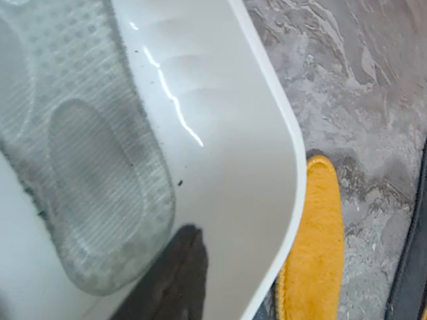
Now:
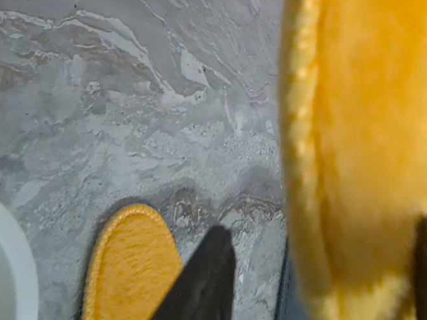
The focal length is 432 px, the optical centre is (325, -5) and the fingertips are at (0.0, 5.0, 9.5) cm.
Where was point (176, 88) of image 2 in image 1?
[356, 76]
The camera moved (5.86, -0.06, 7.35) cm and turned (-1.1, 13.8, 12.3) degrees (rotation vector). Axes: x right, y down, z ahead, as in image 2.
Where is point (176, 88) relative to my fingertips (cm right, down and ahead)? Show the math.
Match in image 1: (356, 76)
Lens distortion: small
Without the rotation = (356, 76) rotated by (1.1, -13.8, -12.3) degrees = (268, 71)
Disparity in x = 268 - 176 = 92 px
Pixels from centre = 268 - 325 = -57 px
Depth = (focal length * move right - pixels from centre * move ahead) / disparity = (432 * 5.86 - (-57) * 7.35) / 92 = (2531.52 - (-418.95)) / 92 = 2950.47 / 92 = 32.1 cm
Right of the camera ≈ -11.0 cm
Down from the camera ≈ 6.5 cm
Offset = (right, down, depth) - fingertips = (-11.0, 6.5, 32.1) - (0.0, 5.0, 9.5) = (-11.0, 1.5, 22.6) cm
Would closing now pinch that exact spot? no
